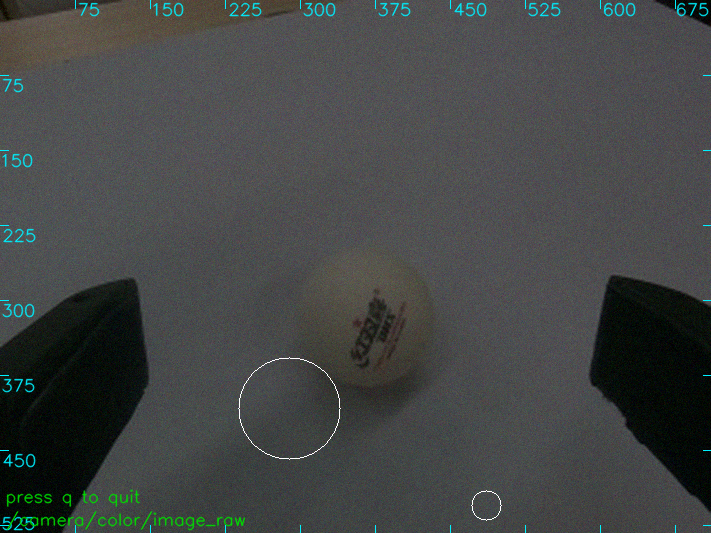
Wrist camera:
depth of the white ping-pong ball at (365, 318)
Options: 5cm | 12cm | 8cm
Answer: 12cm
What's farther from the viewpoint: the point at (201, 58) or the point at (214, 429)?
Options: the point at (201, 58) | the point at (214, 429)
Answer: the point at (201, 58)
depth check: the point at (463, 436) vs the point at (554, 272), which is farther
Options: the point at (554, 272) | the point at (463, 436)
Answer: the point at (554, 272)
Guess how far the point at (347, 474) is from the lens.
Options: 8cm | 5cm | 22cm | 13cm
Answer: 13cm
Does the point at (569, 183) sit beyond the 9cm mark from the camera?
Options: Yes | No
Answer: Yes
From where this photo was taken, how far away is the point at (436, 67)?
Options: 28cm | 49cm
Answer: 28cm
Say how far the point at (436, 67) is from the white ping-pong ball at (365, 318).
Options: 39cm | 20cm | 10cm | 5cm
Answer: 20cm
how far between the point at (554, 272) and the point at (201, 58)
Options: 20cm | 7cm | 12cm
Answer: 20cm
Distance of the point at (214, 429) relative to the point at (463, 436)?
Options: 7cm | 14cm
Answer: 7cm
